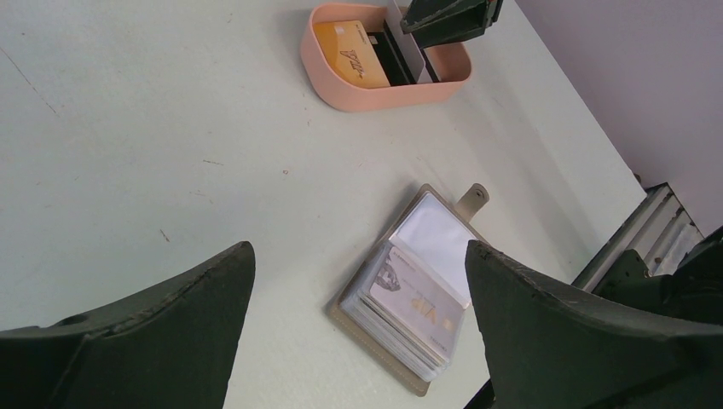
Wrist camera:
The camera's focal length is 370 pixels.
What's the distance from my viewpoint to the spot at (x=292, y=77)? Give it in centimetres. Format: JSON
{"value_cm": 35.0}
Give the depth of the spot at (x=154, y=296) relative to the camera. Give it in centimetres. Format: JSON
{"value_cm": 8.9}
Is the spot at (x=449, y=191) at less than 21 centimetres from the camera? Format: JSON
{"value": false}
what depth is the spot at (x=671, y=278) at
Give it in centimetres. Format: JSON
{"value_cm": 37.3}
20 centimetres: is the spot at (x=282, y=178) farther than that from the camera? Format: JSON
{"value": true}
